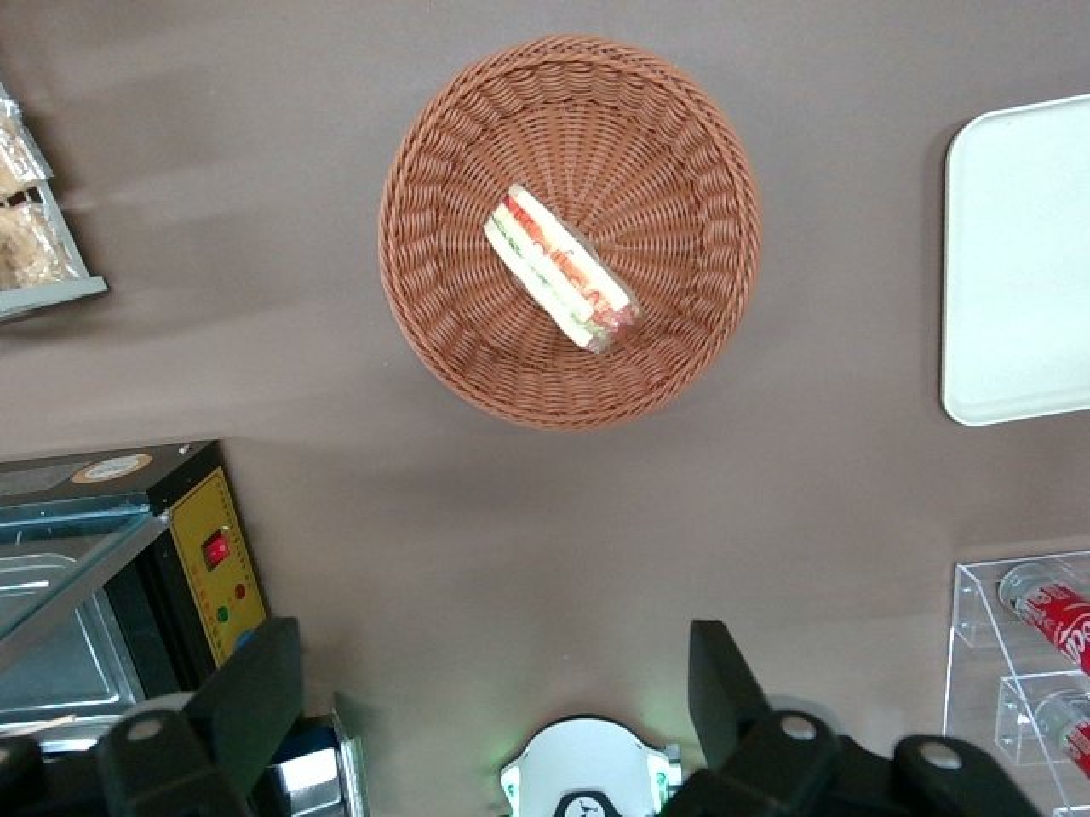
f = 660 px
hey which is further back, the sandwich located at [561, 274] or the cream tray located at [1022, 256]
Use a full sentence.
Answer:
Looking at the sandwich located at [561, 274] and the cream tray located at [1022, 256], the one further back is the cream tray.
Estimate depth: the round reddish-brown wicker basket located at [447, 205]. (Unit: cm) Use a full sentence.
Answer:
The round reddish-brown wicker basket located at [447, 205] has a depth from the camera of 53.6 cm.
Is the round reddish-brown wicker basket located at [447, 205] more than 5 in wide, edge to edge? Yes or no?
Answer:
yes
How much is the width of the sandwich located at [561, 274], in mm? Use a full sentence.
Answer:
The sandwich located at [561, 274] measures 53 mm across.
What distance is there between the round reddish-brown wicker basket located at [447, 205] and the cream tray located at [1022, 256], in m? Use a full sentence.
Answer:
From the round reddish-brown wicker basket located at [447, 205] to the cream tray located at [1022, 256] it is 0.487 m.
